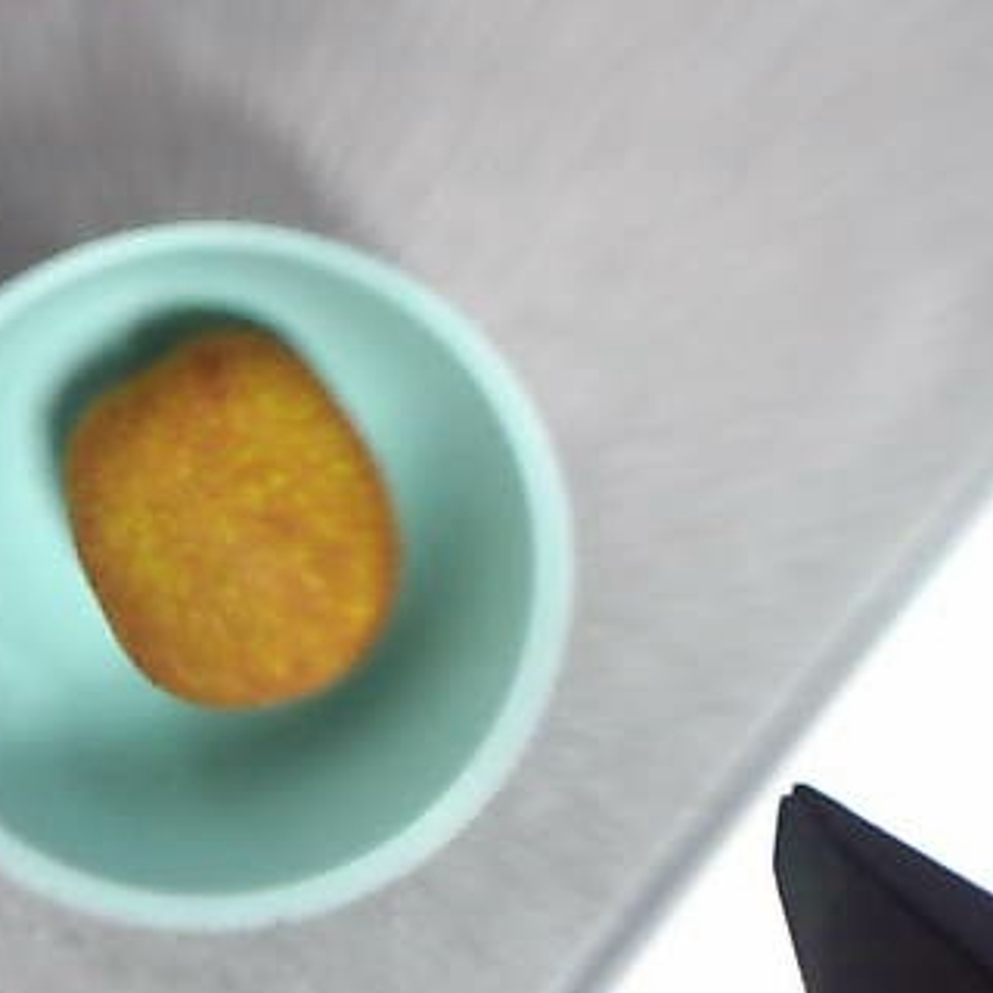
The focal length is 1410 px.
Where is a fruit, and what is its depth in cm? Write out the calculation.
Position in the image: (228, 507)
Opposite edges: (152, 364), (314, 689)
Size in the image = sqrt((314 - 152)^2 + (689 - 364)^2) = 363 px
Physical size ≈ 6.7 cm
Distance = focal length * physical size / size in the image = 1410 * 6.7 / 363 = 26.0 cm
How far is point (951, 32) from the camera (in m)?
0.287
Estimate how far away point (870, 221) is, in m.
0.293
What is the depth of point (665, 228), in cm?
28.9
